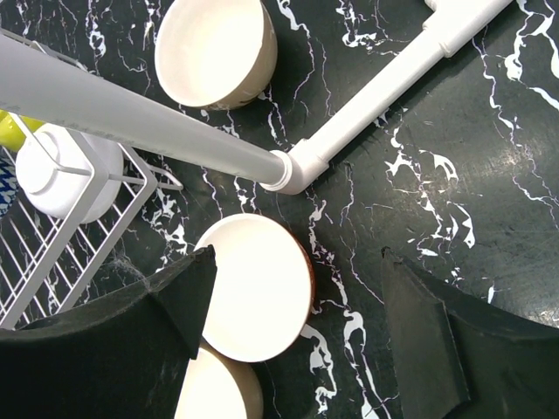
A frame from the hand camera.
Q: Depth reading at point (161,166)? Roughly is fine.
A: 438 millimetres.
Q: Find the depth of the orange-rimmed bowl. Roughly is fine. If something is missing from the image, reply absent.
A: 337 millimetres.
Q: Let me check the distance from point (211,89) to point (166,40). Roughly is fine.
A: 62 millimetres.
